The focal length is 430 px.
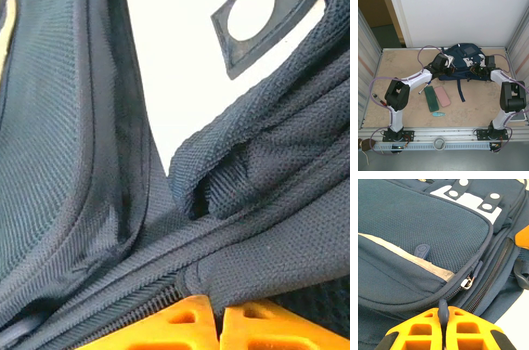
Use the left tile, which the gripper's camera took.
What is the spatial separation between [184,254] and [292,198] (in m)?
0.030

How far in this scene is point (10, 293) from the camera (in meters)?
0.134

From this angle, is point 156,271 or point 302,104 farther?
point 156,271

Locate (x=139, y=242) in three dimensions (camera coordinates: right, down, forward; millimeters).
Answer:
(-10, 19, 121)

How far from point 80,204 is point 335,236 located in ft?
0.242

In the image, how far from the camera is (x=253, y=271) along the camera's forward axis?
0.281 feet

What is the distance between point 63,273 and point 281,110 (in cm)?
7.9

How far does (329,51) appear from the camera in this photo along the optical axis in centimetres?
7.6

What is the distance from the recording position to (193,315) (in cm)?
8.2

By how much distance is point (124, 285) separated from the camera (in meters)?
0.112

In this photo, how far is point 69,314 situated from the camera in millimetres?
127

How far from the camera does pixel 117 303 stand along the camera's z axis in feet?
0.374

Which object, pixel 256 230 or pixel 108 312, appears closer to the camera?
pixel 256 230

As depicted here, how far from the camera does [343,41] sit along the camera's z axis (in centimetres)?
7.5

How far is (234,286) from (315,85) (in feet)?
0.141

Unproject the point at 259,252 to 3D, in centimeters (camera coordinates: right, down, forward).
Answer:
(1.7, 1.6, 8.7)

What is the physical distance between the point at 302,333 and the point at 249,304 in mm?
14

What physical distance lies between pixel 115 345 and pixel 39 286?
6.3cm

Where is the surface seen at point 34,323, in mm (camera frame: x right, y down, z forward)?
(-43, 45, 136)

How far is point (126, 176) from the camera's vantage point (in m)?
0.132
